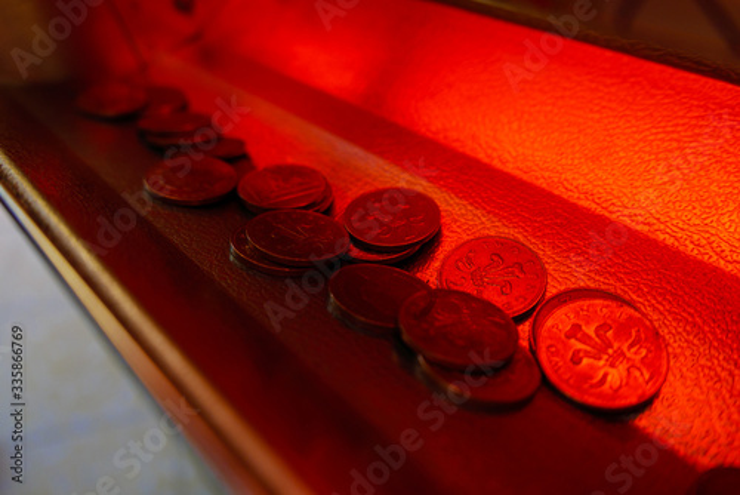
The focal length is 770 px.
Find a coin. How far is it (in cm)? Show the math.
Position in the image: (600, 351)
Opposite edges: (535, 317), (662, 384)
Span in the image = √((662 - 535)² + (384 - 317)²) = 144 px
Real span ≈ 2.6 cm
Distance = focal length · real span / span in the image = 770 · 2.6 / 144 = 13.9 cm
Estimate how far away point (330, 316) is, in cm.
14.4
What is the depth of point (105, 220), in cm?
16.3
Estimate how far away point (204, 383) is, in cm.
12.7
